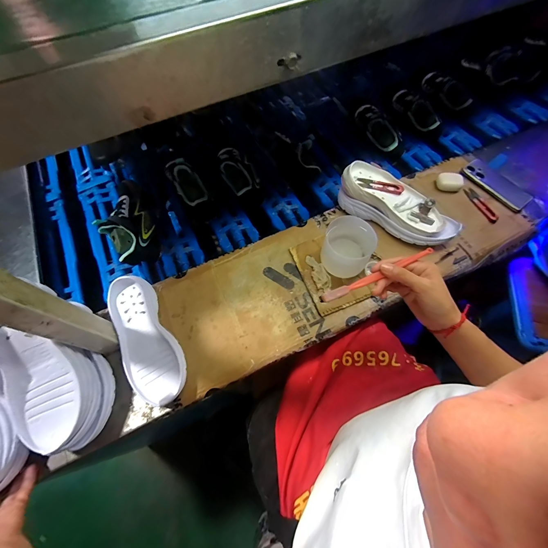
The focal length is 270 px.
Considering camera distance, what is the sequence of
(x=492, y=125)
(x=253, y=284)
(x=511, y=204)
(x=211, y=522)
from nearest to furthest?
(x=253, y=284) < (x=511, y=204) < (x=492, y=125) < (x=211, y=522)

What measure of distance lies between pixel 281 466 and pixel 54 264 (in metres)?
0.66

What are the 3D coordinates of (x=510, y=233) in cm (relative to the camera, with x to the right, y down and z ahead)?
(52.4, -8.9, 59.7)

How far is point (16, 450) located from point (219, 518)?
88.2cm

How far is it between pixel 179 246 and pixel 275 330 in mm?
321

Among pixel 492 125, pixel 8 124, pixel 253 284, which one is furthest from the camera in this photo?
pixel 492 125

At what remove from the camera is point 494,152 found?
0.71m

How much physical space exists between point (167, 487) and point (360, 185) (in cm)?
127.6

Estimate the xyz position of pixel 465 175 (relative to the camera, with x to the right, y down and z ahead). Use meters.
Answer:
(0.458, -0.236, 0.647)

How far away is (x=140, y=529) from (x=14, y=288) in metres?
1.21

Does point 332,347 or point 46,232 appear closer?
point 332,347

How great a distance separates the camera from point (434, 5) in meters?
0.37

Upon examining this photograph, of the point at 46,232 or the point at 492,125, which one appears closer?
the point at 46,232

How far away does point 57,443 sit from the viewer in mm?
385

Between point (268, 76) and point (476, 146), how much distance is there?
720 millimetres

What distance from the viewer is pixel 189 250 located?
2.120ft

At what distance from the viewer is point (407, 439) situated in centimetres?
25.1

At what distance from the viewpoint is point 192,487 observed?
103.9 centimetres

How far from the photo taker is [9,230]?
0.64 meters

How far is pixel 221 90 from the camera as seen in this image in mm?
330

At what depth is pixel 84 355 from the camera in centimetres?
46.7

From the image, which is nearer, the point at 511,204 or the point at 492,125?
the point at 511,204

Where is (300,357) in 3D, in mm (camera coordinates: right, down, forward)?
(57, 178, 578)
